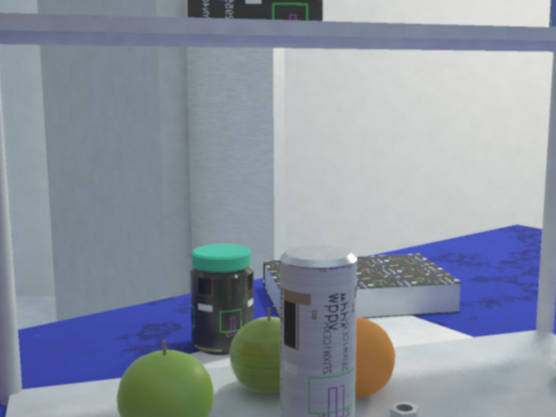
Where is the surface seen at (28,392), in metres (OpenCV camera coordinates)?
(-0.202, 0.149, 0.601)

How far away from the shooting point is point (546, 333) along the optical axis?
722 mm

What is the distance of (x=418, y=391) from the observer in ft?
1.944

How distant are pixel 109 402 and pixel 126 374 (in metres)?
0.089

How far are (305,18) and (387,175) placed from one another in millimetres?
2497

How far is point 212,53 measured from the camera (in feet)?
6.115

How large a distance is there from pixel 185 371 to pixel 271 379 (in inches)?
3.60

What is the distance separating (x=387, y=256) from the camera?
0.934m

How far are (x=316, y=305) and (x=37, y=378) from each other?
30.3 cm

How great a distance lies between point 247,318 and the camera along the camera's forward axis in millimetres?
699

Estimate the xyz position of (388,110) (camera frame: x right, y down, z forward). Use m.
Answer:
(0.437, -0.388, 2.871)

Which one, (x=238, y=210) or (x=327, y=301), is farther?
(x=238, y=210)

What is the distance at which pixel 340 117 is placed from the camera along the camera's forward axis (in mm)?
2895

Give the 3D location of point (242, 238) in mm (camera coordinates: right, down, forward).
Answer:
(-88, 75, 1847)

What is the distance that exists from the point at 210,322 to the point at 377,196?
90.60 inches

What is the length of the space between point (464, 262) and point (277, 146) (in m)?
0.754

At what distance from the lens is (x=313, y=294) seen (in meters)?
0.479

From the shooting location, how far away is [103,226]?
230.9cm

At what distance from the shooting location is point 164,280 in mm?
2024
